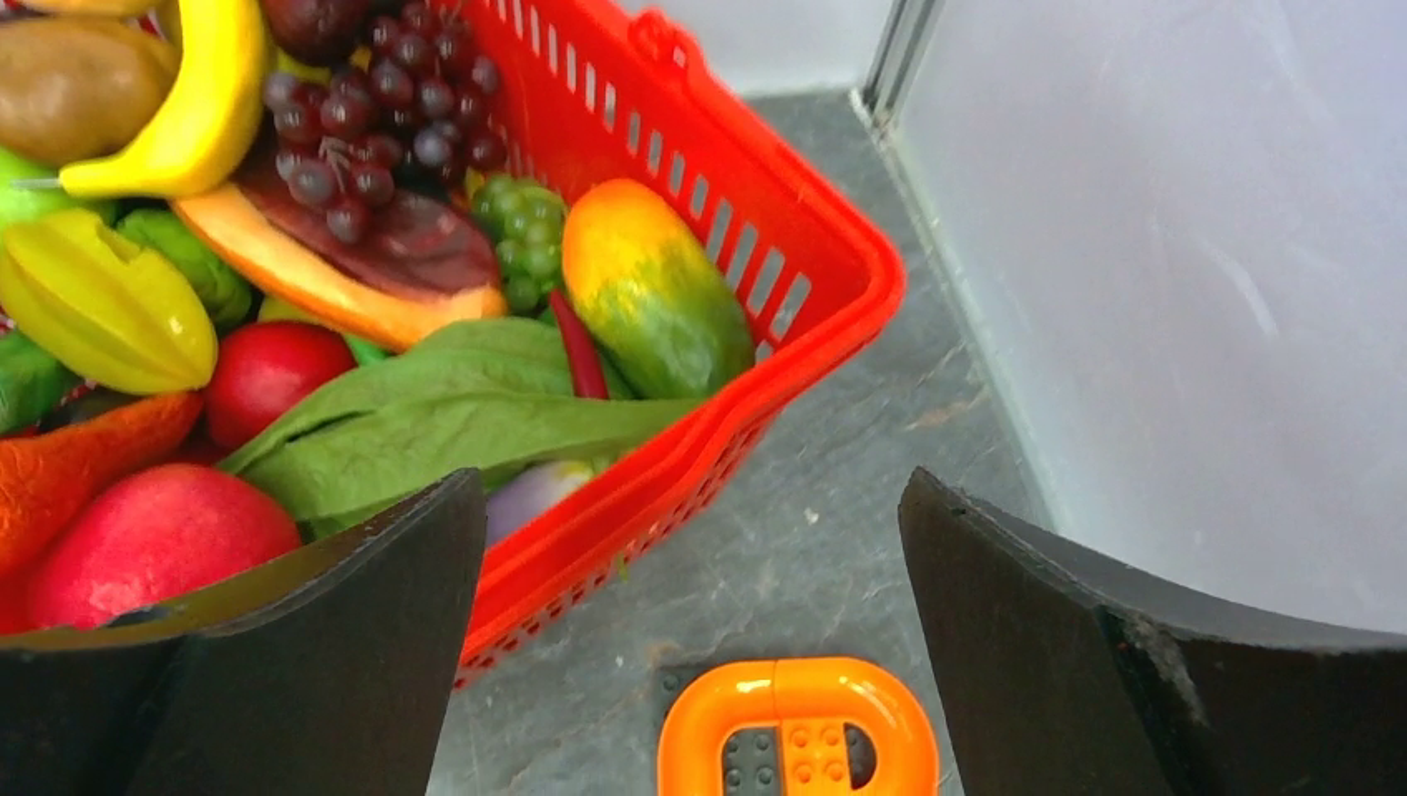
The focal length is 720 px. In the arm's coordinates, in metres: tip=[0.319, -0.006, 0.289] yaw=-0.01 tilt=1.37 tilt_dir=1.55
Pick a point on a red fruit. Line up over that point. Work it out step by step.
Red fruit: at (183, 526)
Spot straight below the gripper: (666, 667)
Error right in the picture: about -0.165 m
Error up in the picture: about 0.019 m
Picture right, in the arm's axes = (cos(yaw), sin(yaw)) = (cos(-0.01), sin(-0.01)) = (1.000, -0.010)
Picture up, in the arm's axes = (-sin(yaw), cos(yaw)) = (0.010, 1.000)
Move = error right * picture right + error up * picture up = -0.165 * (1.000, -0.010) + 0.019 * (0.010, 1.000) = (-0.165, 0.021) m
Target = tip + move = (0.319, -0.006) + (-0.165, 0.021) = (0.154, 0.015) m
Distance to move = sqrt((-0.165)^2 + 0.021^2) = 0.166 m
Lined up before the move (within 0.02 m)? 0.166 >= 0.02, so no
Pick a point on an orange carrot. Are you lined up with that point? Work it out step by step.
Orange carrot: at (60, 465)
Spot straight below the gripper: (666, 667)
Error right in the picture: about -0.205 m
Error up in the picture: about 0.036 m
Picture right, in the arm's axes = (cos(yaw), sin(yaw)) = (cos(-0.01), sin(-0.01)) = (1.000, -0.010)
Picture up, in the arm's axes = (-sin(yaw), cos(yaw)) = (0.010, 1.000)
Move = error right * picture right + error up * picture up = -0.205 * (1.000, -0.010) + 0.036 * (0.010, 1.000) = (-0.205, 0.038) m
Target = tip + move = (0.319, -0.006) + (-0.205, 0.038) = (0.114, 0.032) m
Distance to move = sqrt((-0.205)^2 + 0.038^2) = 0.208 m
Lined up (within 0.02 m)? 0.208 >= 0.02, so no
